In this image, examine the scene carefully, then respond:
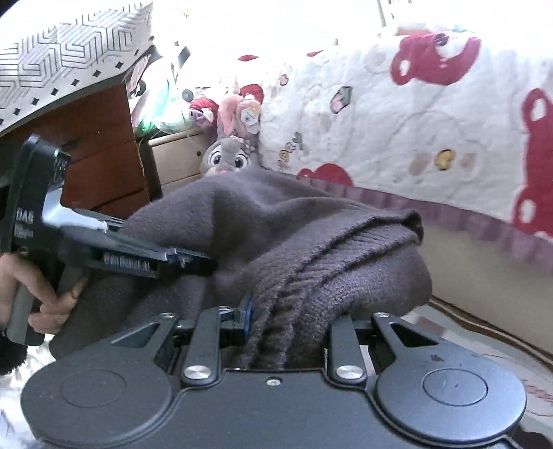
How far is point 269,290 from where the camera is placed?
0.102 metres

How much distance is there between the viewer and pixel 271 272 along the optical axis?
4.32 inches

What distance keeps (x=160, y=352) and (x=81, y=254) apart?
0.126 meters

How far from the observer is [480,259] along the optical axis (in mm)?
365

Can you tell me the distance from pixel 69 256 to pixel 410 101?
0.535 meters

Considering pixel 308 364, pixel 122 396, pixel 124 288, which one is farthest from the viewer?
pixel 124 288

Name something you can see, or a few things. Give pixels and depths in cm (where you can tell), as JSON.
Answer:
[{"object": "sweater", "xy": [311, 249], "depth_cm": 11.0}, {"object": "plush rabbit", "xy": [232, 155], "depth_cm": 78.3}, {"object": "checked mat", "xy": [484, 345]}]

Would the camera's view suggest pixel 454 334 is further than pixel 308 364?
Yes

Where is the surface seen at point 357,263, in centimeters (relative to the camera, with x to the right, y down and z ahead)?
(3.7, 1.0, 10.7)

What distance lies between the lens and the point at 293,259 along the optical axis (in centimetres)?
10.9

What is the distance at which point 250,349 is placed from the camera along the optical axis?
0.299 ft

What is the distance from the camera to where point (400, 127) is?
1.365 ft

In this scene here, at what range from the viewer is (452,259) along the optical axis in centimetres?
42.1

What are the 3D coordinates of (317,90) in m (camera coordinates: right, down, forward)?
(0.114, -0.367, 0.552)

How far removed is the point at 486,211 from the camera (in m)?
0.326

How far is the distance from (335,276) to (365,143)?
483 millimetres

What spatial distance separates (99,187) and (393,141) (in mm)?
690

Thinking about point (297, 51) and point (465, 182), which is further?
point (297, 51)
